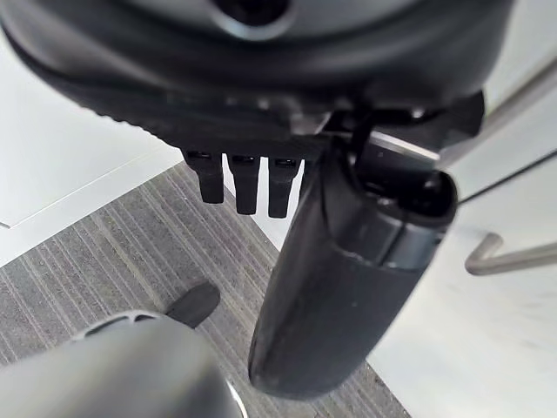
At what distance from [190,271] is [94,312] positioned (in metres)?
0.202

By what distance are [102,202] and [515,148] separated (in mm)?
727

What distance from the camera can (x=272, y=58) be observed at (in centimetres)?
4.3

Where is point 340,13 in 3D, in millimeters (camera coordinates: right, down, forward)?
(7, -29, 37)

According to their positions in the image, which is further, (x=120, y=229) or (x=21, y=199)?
(x=120, y=229)

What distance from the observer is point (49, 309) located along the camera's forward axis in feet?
1.769

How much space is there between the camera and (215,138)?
0.075 m

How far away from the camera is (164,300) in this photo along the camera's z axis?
57.4cm

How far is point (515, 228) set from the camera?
0.442 ft

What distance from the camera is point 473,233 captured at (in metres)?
0.159

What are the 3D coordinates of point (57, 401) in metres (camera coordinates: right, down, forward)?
(-0.107, 0.083, 0.118)

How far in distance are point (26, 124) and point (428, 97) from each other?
1.739 ft

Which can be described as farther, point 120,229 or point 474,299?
point 120,229

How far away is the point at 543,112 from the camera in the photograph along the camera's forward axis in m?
0.095

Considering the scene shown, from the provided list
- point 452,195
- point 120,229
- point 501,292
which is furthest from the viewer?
point 120,229

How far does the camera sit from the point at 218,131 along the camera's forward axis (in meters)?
0.060

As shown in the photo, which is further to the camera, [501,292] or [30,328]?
[30,328]

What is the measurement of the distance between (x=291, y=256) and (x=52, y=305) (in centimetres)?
70.9

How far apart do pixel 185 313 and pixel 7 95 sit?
1.450 feet

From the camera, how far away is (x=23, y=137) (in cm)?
38.3

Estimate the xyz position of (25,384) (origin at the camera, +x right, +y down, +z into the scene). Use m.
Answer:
(-0.127, 0.078, 0.122)

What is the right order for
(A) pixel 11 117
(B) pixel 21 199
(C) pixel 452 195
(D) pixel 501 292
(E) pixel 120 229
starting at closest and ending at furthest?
(C) pixel 452 195
(D) pixel 501 292
(A) pixel 11 117
(B) pixel 21 199
(E) pixel 120 229

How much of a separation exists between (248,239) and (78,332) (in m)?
0.389
